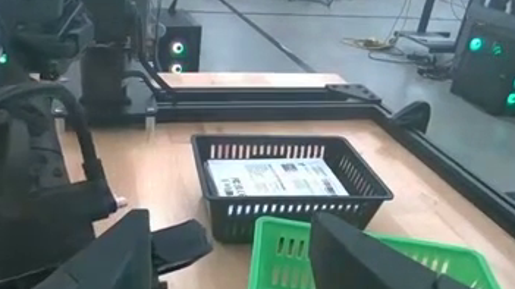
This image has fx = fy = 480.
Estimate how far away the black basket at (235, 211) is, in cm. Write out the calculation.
True size ≈ 15.5 cm
Edge pixels: (201, 189), (388, 189)
Size in pixels = 388 − 201 = 187 px
Depth = focal length × true size ÷ size in pixels = 480 × 15.5 ÷ 187 = 39.8 cm
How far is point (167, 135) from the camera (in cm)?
57.4
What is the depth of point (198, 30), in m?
2.52
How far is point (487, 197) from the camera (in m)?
0.47
